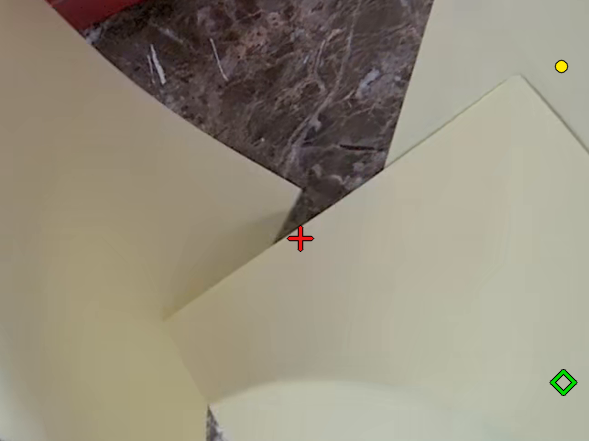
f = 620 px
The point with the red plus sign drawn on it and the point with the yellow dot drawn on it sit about 5.3 in from each other.
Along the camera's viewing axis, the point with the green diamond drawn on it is 11.4 in out.
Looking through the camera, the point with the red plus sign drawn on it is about 13.0 in away.
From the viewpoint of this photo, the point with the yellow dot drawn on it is 11.9 in away.
